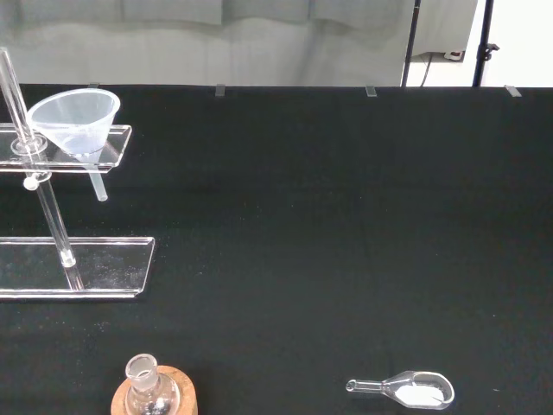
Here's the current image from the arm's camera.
From this vantage point, how far off is the funnel at <74, 119>?
Answer: 0.561 m
the surface at <330, 189> vs the surface at <220, 397>, which is further away
Answer: the surface at <330, 189>
What's the range from the camera to the surface at <399, 112>?
Answer: 0.988 m
